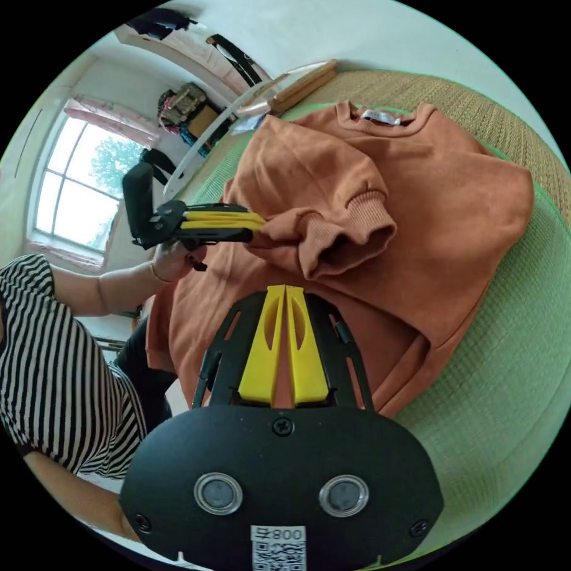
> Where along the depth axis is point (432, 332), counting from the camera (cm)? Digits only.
11.8
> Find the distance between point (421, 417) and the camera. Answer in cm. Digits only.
10.9
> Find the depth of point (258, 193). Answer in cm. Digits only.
27.8
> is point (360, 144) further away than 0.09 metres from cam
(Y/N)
Y.
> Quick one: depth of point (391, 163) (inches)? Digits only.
7.4
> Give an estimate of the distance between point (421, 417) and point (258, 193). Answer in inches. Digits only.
15.0
